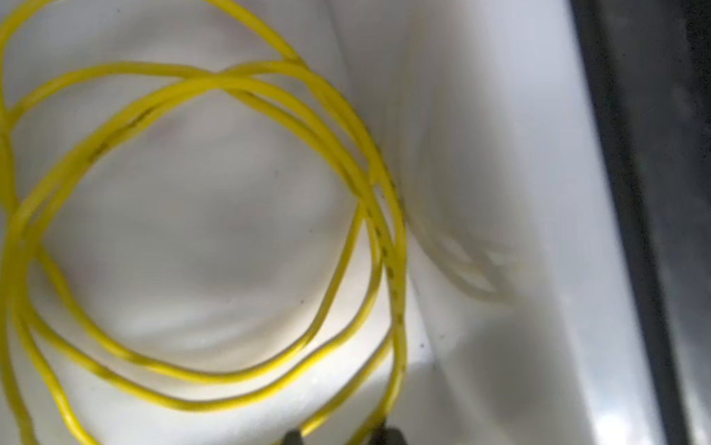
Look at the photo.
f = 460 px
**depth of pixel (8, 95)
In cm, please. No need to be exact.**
about 11 cm

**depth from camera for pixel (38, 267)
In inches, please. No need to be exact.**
about 5 in

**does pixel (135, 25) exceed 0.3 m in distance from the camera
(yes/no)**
no

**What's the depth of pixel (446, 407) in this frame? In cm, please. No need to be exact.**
about 14 cm

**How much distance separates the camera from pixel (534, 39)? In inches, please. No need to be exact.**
about 2 in

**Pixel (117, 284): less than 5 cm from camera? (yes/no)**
no

